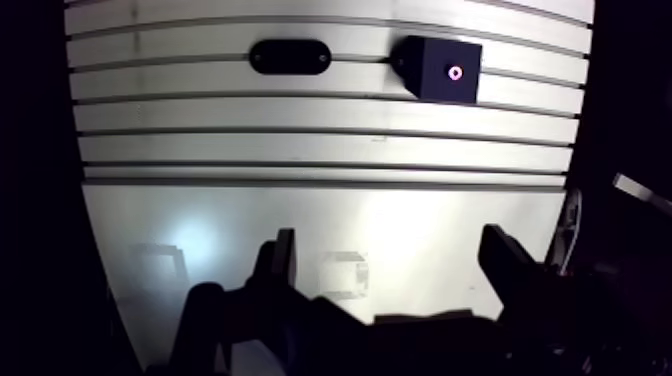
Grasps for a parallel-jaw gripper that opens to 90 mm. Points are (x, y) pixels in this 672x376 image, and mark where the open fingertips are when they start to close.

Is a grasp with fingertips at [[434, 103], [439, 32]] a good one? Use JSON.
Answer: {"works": true}

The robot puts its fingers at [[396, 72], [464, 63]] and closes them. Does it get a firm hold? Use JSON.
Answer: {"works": false, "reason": "finger_hits_object"}

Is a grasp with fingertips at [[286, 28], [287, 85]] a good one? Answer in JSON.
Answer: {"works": true}

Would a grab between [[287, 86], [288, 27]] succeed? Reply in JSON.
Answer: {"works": true}

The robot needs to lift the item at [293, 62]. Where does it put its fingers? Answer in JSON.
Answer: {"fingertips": [[289, 34], [289, 80]]}

